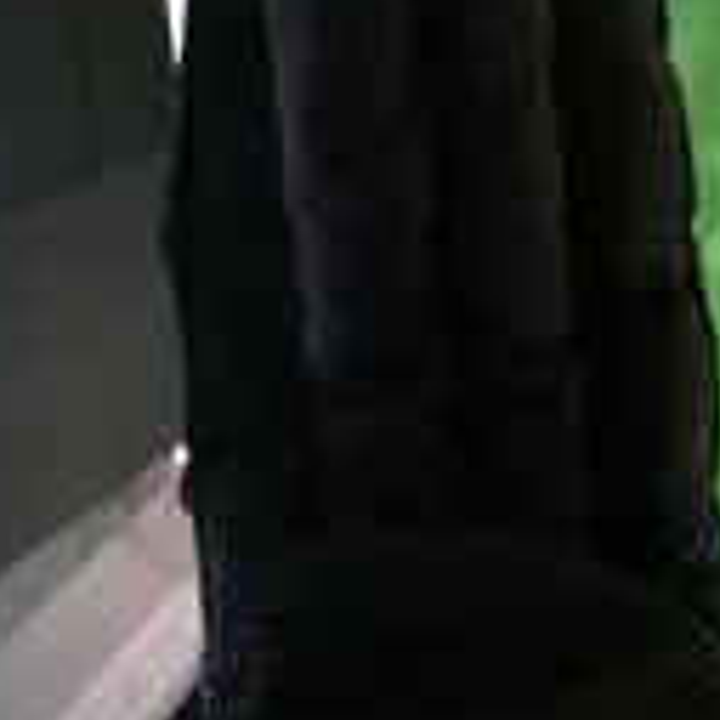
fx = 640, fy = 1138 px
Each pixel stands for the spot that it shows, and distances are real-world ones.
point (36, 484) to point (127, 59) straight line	0.231 m
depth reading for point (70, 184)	0.619 m
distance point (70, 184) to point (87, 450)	0.140 m
